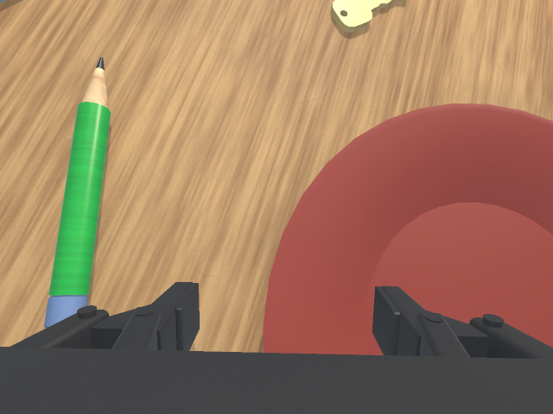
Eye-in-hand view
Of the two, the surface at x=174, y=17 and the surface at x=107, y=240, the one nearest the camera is the surface at x=107, y=240.
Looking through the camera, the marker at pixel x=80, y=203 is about 4.7 in away.
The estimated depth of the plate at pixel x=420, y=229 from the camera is 5.6 in.
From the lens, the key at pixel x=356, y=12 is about 6.7 in away.
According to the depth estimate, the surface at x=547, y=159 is 5.8 in from the camera.
